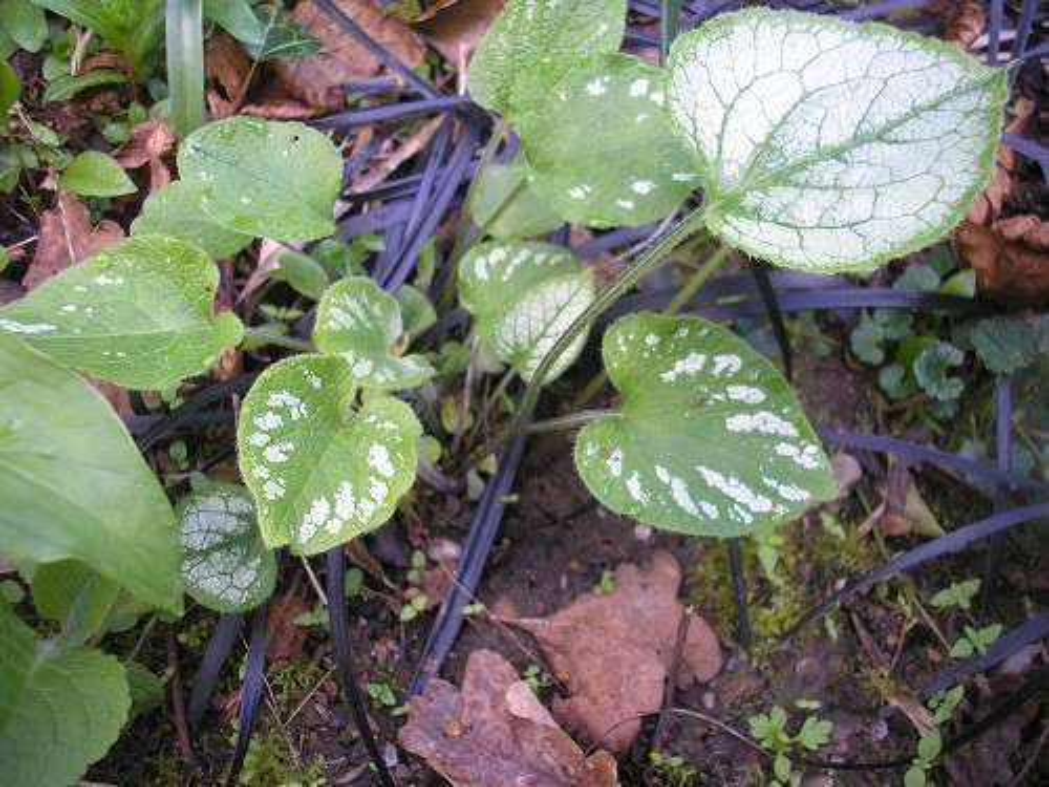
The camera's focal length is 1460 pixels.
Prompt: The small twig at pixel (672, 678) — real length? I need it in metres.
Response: My estimate is 0.048m.

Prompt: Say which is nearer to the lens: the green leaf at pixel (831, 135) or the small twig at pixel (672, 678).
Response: The green leaf is closer.

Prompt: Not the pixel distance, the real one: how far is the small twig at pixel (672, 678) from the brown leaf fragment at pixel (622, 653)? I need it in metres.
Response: roughly 0.019m

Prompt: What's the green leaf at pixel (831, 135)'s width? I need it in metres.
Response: Somewhere near 0.088m.

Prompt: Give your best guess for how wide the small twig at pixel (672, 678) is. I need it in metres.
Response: roughly 0.003m

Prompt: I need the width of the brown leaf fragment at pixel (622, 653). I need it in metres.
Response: The brown leaf fragment at pixel (622, 653): about 0.049m.

